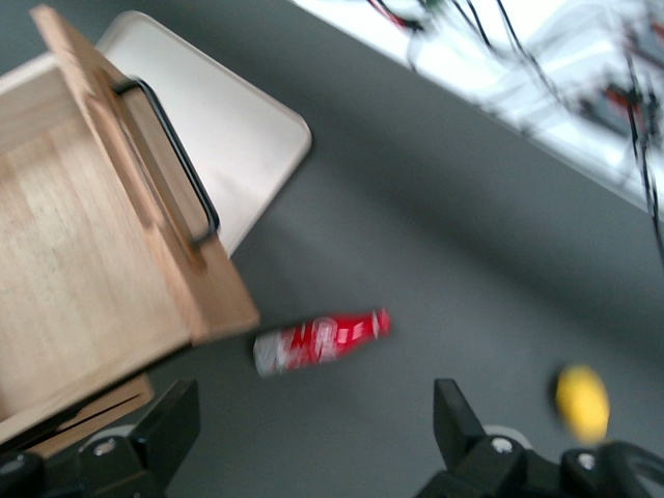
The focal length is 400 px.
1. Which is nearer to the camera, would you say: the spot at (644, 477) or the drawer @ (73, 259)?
spot at (644, 477)
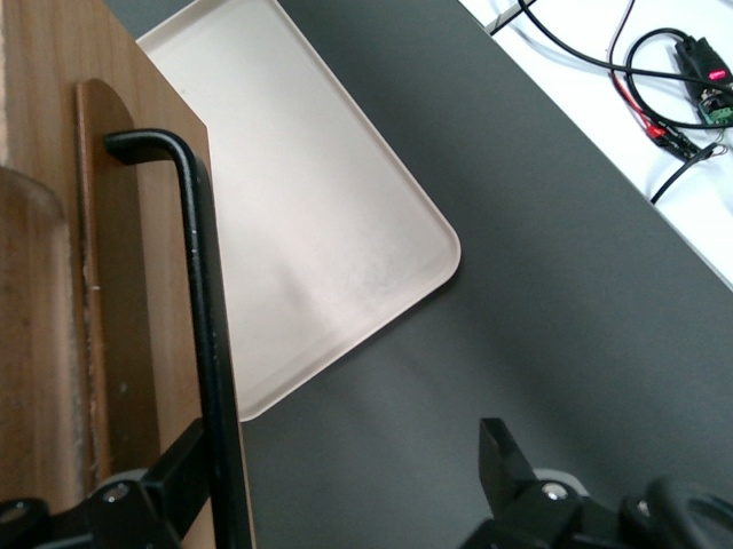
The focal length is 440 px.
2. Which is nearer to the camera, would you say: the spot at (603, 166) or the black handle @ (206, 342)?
black handle @ (206, 342)
